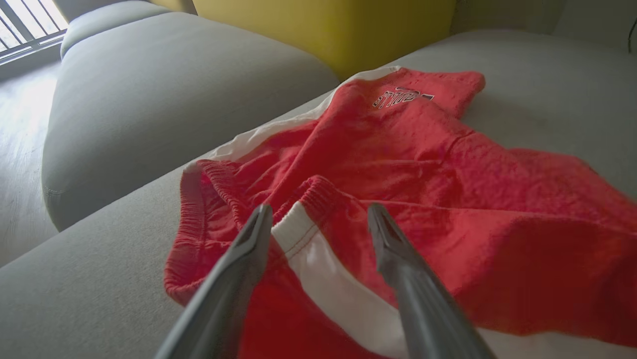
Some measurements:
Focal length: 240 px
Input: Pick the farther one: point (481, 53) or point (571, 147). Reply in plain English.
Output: It would be point (481, 53).
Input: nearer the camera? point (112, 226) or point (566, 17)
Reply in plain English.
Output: Point (112, 226), I think.
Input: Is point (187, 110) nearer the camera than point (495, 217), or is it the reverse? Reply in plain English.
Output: Point (495, 217), by the look of it.
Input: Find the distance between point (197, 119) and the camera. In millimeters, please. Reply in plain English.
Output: Maybe 410 millimeters.
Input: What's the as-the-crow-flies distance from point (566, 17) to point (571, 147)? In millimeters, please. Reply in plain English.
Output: The distance is about 441 millimeters.
